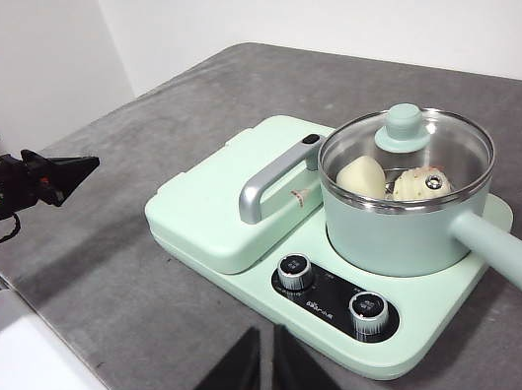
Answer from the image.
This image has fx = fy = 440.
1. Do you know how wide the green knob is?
3.9 centimeters
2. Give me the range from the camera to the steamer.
38.3 centimeters
